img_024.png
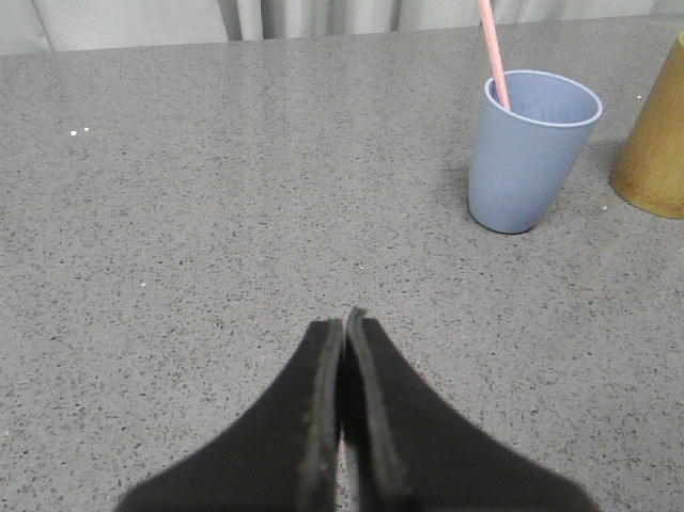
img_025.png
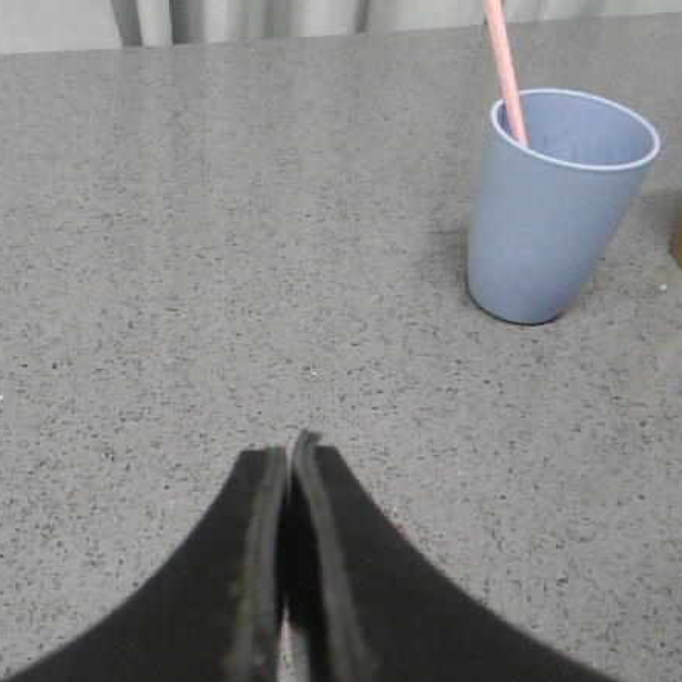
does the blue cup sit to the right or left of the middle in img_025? Right
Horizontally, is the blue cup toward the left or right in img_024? Right
